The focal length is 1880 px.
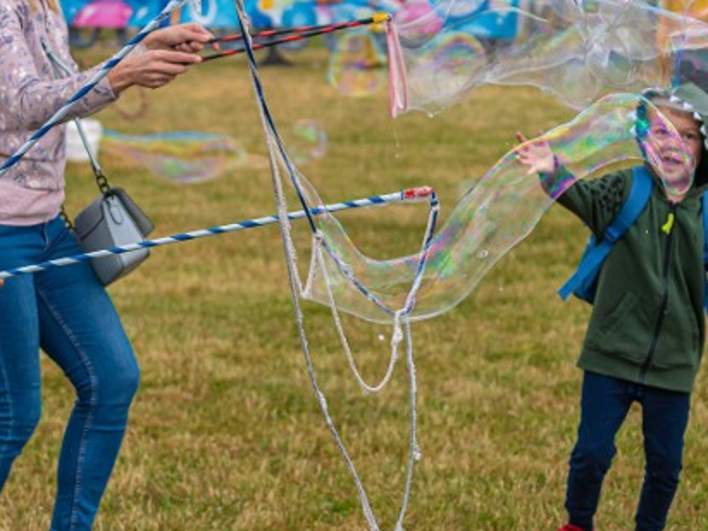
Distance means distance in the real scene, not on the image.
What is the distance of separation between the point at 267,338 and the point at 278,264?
1.67 metres

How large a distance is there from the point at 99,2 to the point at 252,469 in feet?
45.0

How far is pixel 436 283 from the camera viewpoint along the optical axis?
195 inches

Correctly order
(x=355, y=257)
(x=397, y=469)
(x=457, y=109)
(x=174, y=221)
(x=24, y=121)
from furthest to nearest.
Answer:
1. (x=457, y=109)
2. (x=174, y=221)
3. (x=397, y=469)
4. (x=355, y=257)
5. (x=24, y=121)

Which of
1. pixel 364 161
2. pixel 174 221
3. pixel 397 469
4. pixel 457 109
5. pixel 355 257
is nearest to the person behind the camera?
pixel 355 257

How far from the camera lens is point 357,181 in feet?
40.0

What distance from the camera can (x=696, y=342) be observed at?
498 centimetres

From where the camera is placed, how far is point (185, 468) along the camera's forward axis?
6.07 m

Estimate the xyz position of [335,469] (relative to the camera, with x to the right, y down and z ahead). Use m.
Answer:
(-0.06, 0.66, 6.07)

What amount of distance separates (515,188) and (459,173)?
7587 millimetres

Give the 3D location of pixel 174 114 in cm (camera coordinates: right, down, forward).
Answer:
(-152, -128, 1589)

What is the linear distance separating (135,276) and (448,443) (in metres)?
3.33

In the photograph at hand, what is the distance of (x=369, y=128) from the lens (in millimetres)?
15134

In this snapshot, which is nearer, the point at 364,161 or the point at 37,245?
the point at 37,245

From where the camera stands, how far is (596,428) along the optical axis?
4.98 m

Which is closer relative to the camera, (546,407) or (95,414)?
(95,414)

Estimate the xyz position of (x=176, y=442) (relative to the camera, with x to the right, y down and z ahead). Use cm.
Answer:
(-60, 60, 638)

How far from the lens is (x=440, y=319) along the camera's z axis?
836 centimetres

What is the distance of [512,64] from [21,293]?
1.75 m

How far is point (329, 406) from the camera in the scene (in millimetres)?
6856

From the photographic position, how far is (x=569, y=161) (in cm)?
478

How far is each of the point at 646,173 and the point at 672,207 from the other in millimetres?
121

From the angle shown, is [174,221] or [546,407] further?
[174,221]
